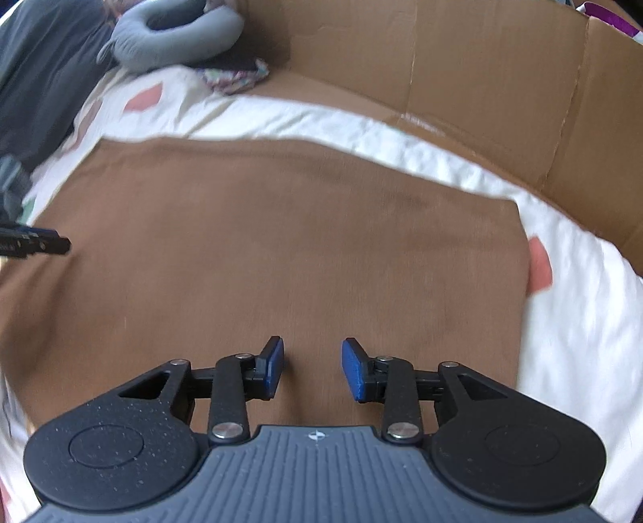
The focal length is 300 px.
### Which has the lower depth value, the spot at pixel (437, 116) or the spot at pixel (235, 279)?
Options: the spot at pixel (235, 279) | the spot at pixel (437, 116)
the spot at pixel (235, 279)

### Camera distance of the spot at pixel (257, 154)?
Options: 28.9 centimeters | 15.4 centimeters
28.9 centimeters

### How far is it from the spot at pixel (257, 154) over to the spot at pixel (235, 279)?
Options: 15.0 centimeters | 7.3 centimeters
15.0 centimeters

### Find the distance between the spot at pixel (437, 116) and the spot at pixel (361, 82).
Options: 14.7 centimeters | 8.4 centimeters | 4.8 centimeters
14.7 centimeters

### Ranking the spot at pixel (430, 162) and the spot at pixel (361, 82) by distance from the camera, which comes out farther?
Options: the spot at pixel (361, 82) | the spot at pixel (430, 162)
the spot at pixel (361, 82)

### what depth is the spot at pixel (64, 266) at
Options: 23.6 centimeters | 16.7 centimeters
23.6 centimeters

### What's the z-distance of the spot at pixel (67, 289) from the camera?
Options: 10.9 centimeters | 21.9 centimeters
21.9 centimeters

